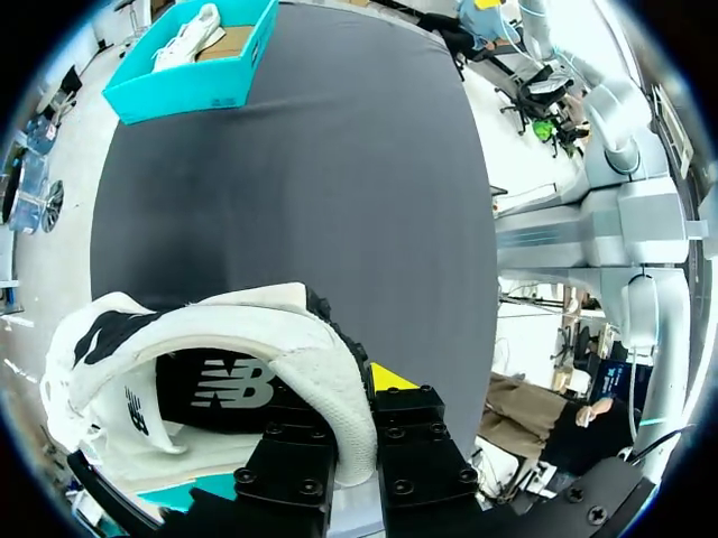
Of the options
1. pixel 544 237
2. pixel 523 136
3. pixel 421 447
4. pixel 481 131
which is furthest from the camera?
pixel 523 136

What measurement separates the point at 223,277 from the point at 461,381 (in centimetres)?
60.9

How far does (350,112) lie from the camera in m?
0.43

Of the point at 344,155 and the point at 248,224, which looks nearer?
the point at 248,224

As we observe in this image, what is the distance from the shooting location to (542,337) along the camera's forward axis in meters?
2.13

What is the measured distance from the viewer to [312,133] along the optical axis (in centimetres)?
39.7

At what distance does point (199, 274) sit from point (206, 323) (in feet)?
1.08

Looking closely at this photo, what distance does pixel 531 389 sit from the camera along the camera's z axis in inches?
39.15

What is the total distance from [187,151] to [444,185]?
0.56 metres

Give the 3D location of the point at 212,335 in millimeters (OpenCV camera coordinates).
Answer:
(-51, 21, 70)

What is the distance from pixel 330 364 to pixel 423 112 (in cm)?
65.4

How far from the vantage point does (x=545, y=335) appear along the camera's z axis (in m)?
2.17

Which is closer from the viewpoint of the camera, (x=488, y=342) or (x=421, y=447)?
(x=421, y=447)

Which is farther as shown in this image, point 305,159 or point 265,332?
point 305,159

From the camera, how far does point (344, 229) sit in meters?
0.42

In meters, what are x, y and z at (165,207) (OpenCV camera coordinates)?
(-0.333, -0.117, 0.300)

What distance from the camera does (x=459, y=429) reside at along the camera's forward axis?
0.56 m

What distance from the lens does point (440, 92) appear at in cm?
53.3

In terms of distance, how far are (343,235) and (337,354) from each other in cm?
35.8

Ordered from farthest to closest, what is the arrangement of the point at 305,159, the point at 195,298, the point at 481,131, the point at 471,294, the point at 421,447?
the point at 481,131, the point at 471,294, the point at 305,159, the point at 195,298, the point at 421,447

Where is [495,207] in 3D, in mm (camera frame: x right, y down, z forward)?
(762, -370, 1112)

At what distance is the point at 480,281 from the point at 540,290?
2.12m

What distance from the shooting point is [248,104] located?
345 mm
